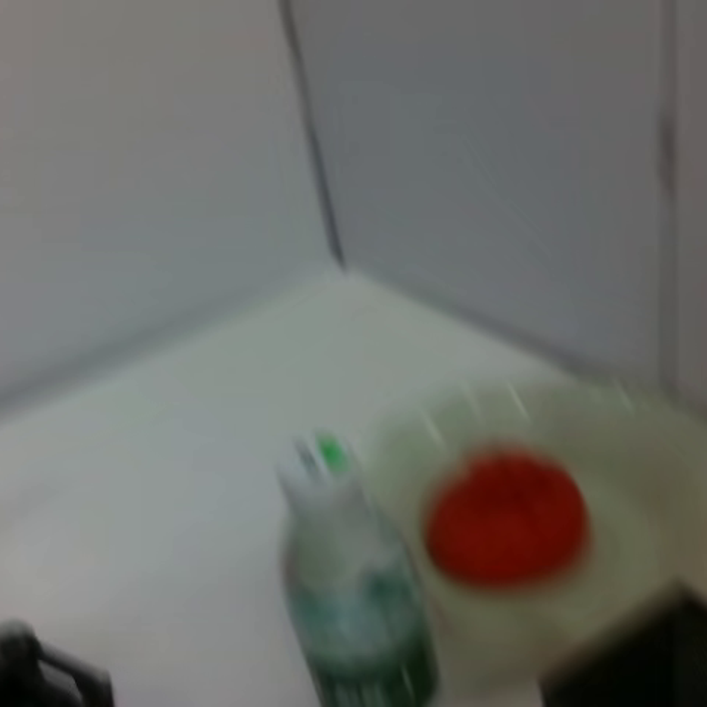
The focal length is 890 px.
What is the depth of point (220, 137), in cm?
81.5
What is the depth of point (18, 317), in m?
0.80
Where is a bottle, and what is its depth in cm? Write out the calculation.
Pixel: (351, 585)
Edges: (285, 587), (411, 561)
Size in pixels = √((411 - 285)² + (587 - 561)²) = 129 px
True size ≈ 5.5 cm
Distance = focal length · true size / size in pixels = 890 · 5.5 / 129 = 37.9 cm
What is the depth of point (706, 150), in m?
0.49
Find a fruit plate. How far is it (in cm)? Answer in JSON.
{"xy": [653, 467], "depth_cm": 52.8}
